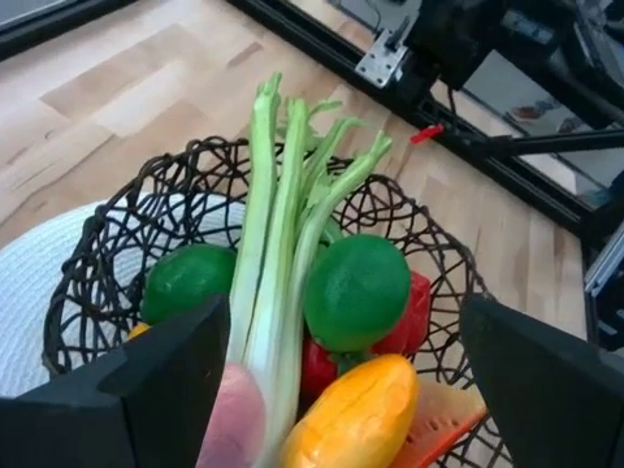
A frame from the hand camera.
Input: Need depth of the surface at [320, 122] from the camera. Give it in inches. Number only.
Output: 21
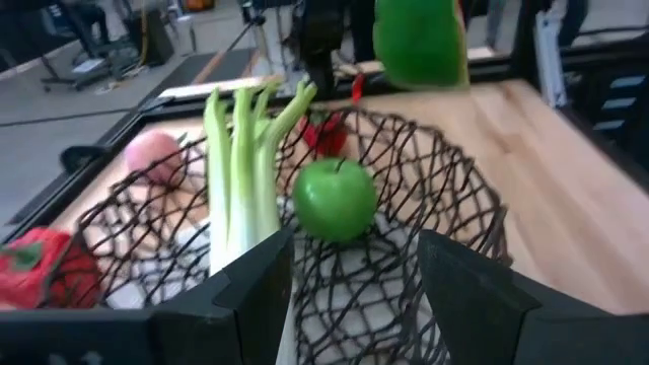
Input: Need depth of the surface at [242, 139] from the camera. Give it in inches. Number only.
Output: 11
